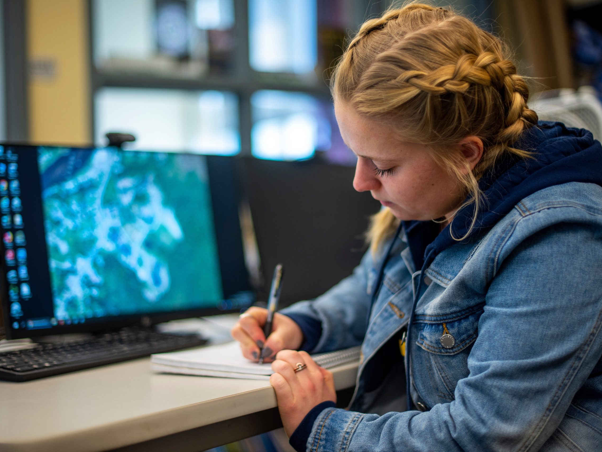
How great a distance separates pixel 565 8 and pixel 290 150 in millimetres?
1768

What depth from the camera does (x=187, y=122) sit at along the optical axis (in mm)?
2936

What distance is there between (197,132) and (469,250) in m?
2.49

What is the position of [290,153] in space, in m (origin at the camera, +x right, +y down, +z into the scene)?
(-0.07, -0.45, 3.24)

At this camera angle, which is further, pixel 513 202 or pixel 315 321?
pixel 315 321

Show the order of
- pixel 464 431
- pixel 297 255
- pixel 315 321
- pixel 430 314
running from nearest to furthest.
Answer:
pixel 464 431, pixel 430 314, pixel 315 321, pixel 297 255

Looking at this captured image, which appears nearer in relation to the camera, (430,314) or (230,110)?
(430,314)

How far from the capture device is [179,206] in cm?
115

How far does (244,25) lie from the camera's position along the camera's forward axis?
9.46ft

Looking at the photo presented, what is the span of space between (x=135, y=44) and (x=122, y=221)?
76.1 inches

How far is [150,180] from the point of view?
3.67ft

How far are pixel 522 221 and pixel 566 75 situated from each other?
262 centimetres

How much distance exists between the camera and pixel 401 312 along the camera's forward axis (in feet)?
2.81

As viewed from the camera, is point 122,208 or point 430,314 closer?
point 430,314

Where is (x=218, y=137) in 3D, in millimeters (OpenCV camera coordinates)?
(-481, -516, 3027)

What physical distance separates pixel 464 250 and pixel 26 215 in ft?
2.53

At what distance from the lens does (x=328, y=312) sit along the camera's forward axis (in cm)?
99

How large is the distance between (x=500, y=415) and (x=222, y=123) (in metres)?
2.62

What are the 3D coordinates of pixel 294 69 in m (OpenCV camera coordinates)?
(-0.04, -0.93, 3.11)

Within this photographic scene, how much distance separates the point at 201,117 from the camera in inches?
117

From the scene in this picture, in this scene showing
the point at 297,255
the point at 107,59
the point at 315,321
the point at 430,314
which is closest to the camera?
the point at 430,314

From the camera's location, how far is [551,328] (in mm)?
599

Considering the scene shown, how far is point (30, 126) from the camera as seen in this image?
222 centimetres
